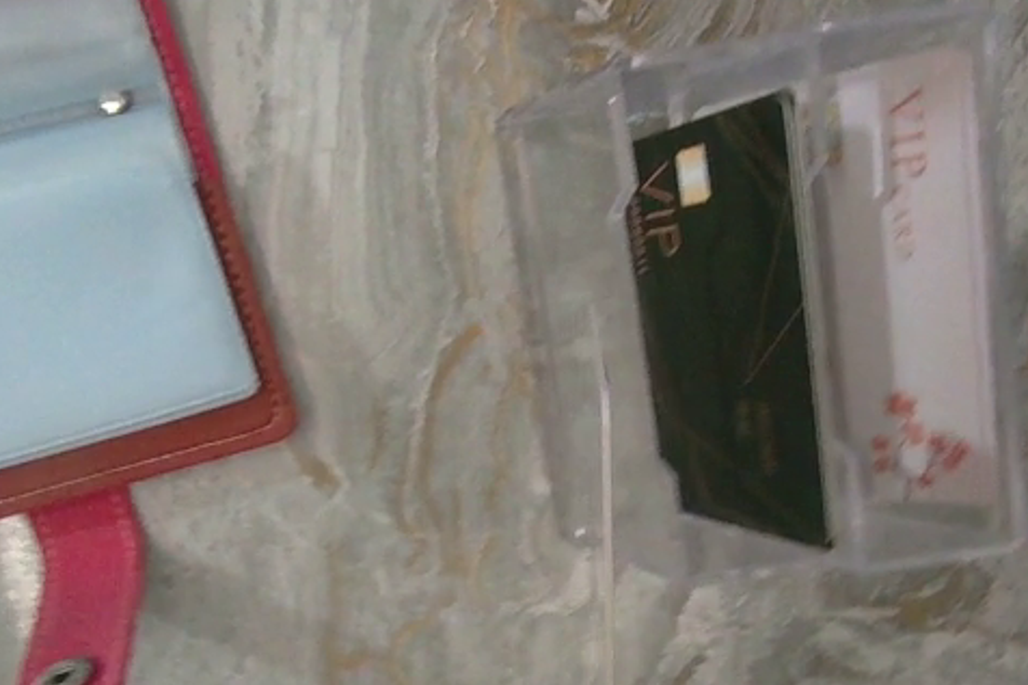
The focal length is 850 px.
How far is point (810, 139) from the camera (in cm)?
15.3
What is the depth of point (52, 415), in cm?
17.9
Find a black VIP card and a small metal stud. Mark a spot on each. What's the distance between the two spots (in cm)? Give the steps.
Black VIP card: at (711, 210), depth ≈ 17.2 cm
Small metal stud: at (63, 677), depth ≈ 16.6 cm
Difference across the image ≈ 15.9 cm
Depth difference = 17.2 − 16.6 = 0.6 cm
Distance = √(difference across the image² + depth difference²) = √(15.9² + 0.6²) = 15.9 cm
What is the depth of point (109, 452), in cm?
18.3
